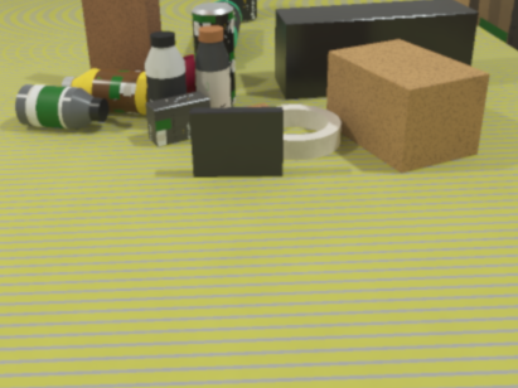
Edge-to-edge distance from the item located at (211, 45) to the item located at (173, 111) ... 0.6 centimeters
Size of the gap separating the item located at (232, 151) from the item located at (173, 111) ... 7.7 centimeters
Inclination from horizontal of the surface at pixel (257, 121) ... 90 deg
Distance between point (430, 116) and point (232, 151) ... 20.3 centimeters
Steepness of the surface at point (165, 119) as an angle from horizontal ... 90 deg
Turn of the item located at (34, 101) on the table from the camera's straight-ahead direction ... 78 deg
